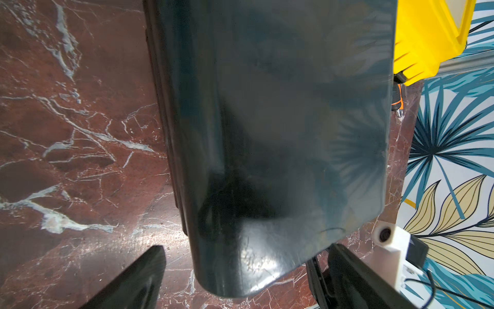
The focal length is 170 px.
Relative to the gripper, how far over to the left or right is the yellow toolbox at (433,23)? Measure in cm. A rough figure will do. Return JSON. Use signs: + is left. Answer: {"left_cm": -20}
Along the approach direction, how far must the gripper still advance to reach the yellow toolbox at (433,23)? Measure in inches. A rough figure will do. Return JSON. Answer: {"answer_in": 6}
